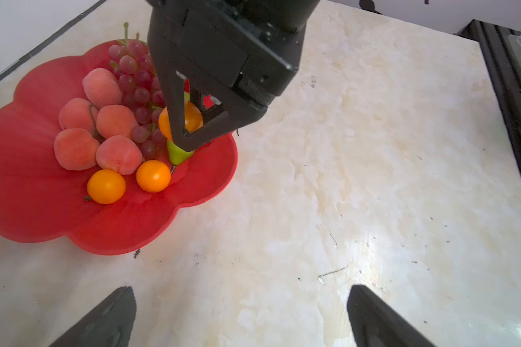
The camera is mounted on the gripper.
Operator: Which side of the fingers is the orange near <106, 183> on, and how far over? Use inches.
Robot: To be in line with the orange near <106, 183>, the fingertips should slide 4.9 in to the left.
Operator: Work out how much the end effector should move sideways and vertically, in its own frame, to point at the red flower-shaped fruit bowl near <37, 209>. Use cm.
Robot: The alignment correction needed for the red flower-shaped fruit bowl near <37, 209> in the gripper's own frame is 17.6 cm to the left and 2.9 cm down.
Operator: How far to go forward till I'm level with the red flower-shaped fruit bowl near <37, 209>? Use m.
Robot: Projected onto the approach axis, the distance from the fingertips to the red flower-shaped fruit bowl near <37, 209> comes to 0.104 m.
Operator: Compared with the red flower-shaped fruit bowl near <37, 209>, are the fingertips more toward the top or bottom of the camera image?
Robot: The fingertips are nearer the bottom of the camera image than the red flower-shaped fruit bowl near <37, 209>.
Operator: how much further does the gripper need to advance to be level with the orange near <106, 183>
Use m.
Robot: The axial distance from the jaws to the orange near <106, 183> is 0.128 m.
